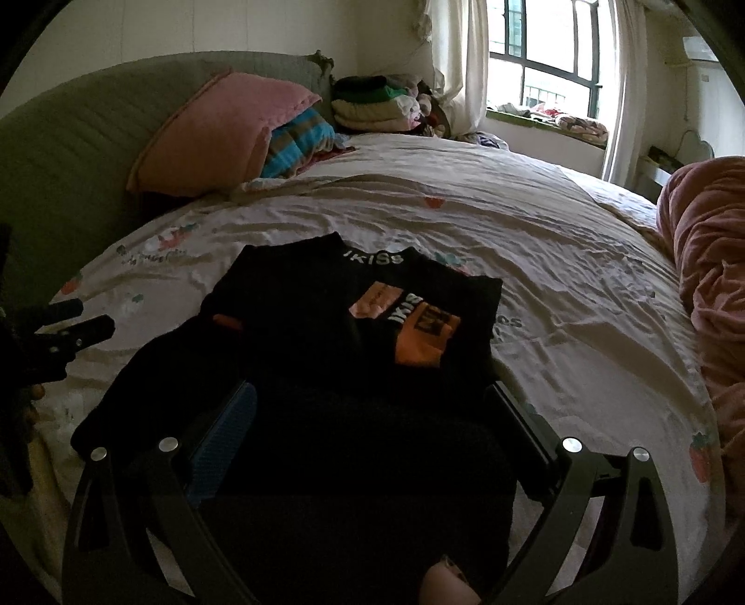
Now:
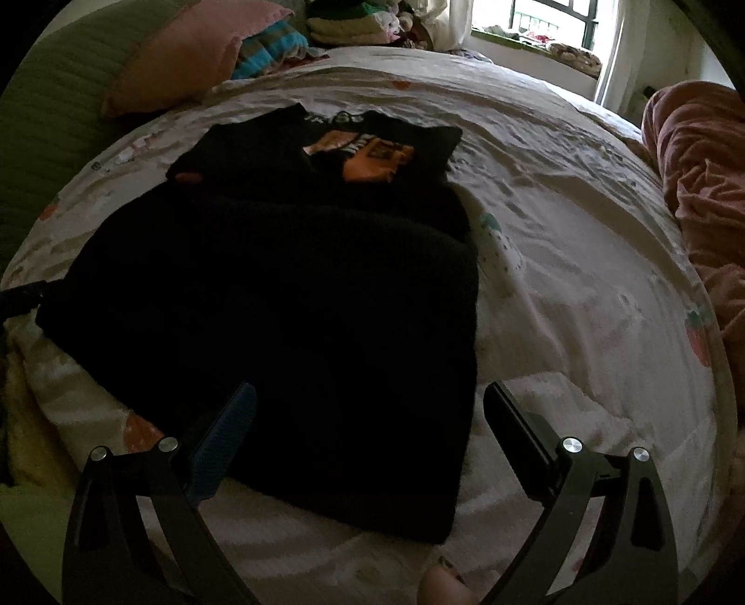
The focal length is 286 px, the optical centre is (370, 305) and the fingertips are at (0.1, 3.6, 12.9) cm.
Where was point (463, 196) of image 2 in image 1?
[504, 375]
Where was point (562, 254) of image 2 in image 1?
[588, 428]
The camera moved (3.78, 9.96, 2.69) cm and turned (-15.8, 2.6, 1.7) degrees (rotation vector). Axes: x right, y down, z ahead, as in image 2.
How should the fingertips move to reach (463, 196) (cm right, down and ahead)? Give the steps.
Match in image 1: (504, 375)
Lens distortion: too large to triangulate
Depth by eye ≈ 24.3 cm
Right of the camera ≈ 8.8 cm
Down from the camera ≈ -10.2 cm
Offset = (right, down, depth) − fingertips = (8.8, -10.2, 24.3) − (0.1, 3.6, 12.9) = (8.7, -13.8, 11.4) cm
Is that point where the fingertips would close? no
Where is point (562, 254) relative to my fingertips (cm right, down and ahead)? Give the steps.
Match in image 1: (588, 428)
Lens distortion: too large to triangulate
Depth by eye ≈ 21.3 cm
Right of the camera ≈ 17.4 cm
Down from the camera ≈ -4.6 cm
Offset = (right, down, depth) − fingertips = (17.4, -4.6, 21.3) − (0.1, 3.6, 12.9) = (17.3, -8.2, 8.4) cm
Is that point where the fingertips would close? no
